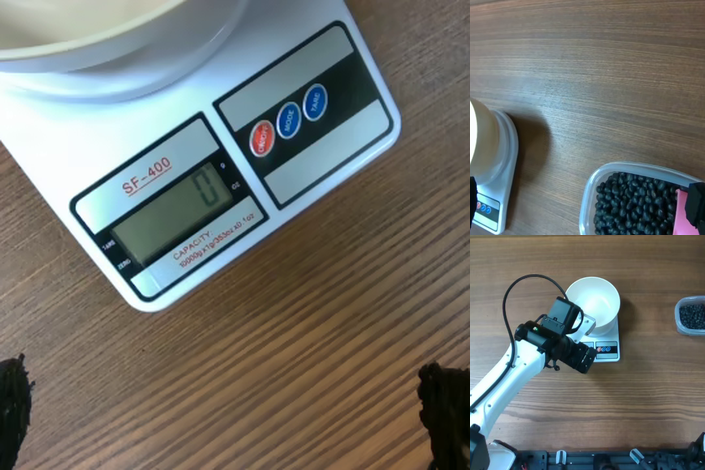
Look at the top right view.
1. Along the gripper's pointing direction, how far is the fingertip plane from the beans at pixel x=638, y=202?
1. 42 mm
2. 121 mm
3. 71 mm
2. 121 mm
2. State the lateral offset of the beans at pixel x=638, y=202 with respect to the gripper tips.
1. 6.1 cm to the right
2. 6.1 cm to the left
1. 6.1 cm to the right
